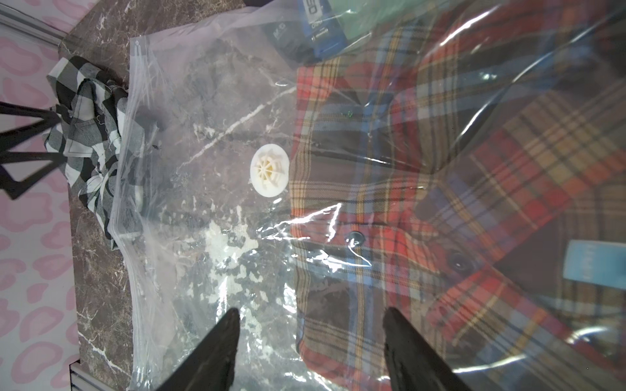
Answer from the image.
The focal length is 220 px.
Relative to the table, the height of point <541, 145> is 4.8 cm.
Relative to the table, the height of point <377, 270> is 3.5 cm.
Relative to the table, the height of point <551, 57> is 4.9 cm.
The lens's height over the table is 20.3 cm.
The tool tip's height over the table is 11.9 cm.
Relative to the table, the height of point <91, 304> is 0.0 cm.
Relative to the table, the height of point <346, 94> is 3.7 cm.
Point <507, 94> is 4.8 cm above the table.
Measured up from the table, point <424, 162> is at 3.8 cm.
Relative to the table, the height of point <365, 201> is 4.0 cm.
